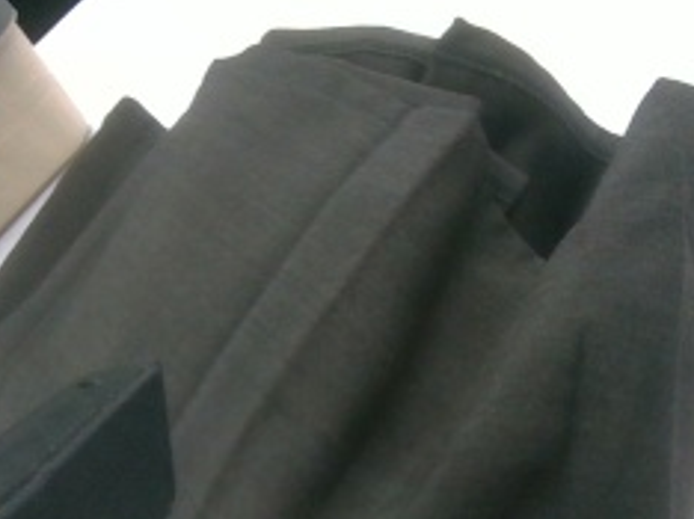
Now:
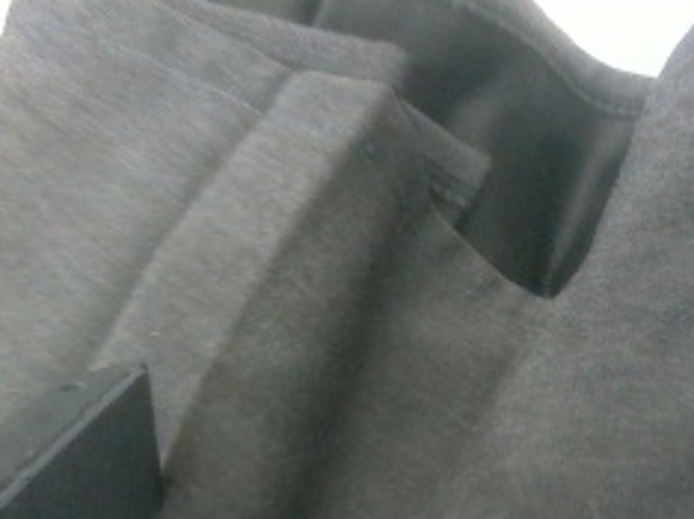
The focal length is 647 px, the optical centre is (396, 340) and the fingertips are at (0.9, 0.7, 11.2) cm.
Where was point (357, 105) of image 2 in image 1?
[455, 123]
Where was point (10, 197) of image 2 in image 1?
[229, 171]
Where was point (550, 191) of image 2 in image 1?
[564, 207]
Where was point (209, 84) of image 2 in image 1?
[361, 111]
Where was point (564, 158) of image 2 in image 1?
[574, 186]
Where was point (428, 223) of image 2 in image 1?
[489, 209]
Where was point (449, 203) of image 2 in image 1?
[501, 200]
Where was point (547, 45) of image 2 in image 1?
[566, 113]
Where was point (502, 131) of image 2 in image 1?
[536, 163]
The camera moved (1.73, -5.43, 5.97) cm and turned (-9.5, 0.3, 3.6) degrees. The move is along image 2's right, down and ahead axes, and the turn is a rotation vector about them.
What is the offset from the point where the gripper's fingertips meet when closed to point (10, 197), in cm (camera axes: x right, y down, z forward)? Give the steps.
Same point in image 1: (229, 171)
Lens distortion: small
With the camera's turn undone = (229, 171) rotated by (9.5, -0.3, -3.6) degrees = (201, 62)
Disparity in x = 201 - 10 = 191 px
Pixels from centre = 201 - 396 = -195 px
Depth = (focal length * move right - pixels from centre * move ahead) / disparity = (647 * 1.73 - (-195) * 5.97) / 191 = (1119.31 - (-1164.15)) / 191 = 2283.46 / 191 = 12.0 cm
Right of the camera = (x - centre x) * depth / focal length = (10 - 396) * 12.0 / 647 = -7.2 cm
Down from the camera = (y - centre y) * depth / focal length = (197 - 340) * 12.0 / 647 = -2.7 cm
From the fingertips = (right, down, depth) - fingertips = (-7.2, -2.7, 12.0) - (0.9, 0.7, 11.2) = (-8.1, -3.4, 0.8) cm
Between the fingers? no
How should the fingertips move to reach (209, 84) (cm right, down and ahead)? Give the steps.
Same point in image 1: (361, 111)
Lens distortion: small
With the camera's turn undone = (361, 111) rotated by (9.5, -0.3, -3.6) degrees = (336, -15)
Disparity in x = 336 - 209 = 127 px
Pixels from centre = 336 - 396 = -60 px
Depth = (focal length * move right - pixels from centre * move ahead) / disparity = (647 * 1.73 - (-60) * 5.97) / 127 = (1119.31 - (-358.2)) / 127 = 1477.51 / 127 = 11.6 cm
Right of the camera = (x - centre x) * depth / focal length = (209 - 396) * 11.6 / 647 = -3.4 cm
Down from the camera = (y - centre y) * depth / focal length = (84 - 340) * 11.6 / 647 = -4.6 cm
From the fingertips = (right, down, depth) - fingertips = (-3.4, -4.6, 11.6) - (0.9, 0.7, 11.2) = (-4.3, -5.3, 0.4) cm
Between the fingers? no
